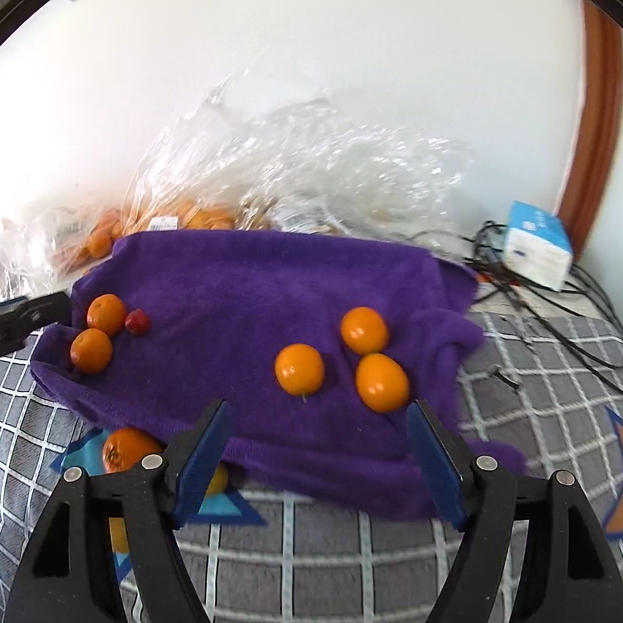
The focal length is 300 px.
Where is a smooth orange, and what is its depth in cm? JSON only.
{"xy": [381, 379], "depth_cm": 16.9}
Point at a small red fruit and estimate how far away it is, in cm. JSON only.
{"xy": [136, 323], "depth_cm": 21.4}
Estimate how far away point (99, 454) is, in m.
0.152
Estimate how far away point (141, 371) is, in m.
0.198
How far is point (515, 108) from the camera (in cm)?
26.8
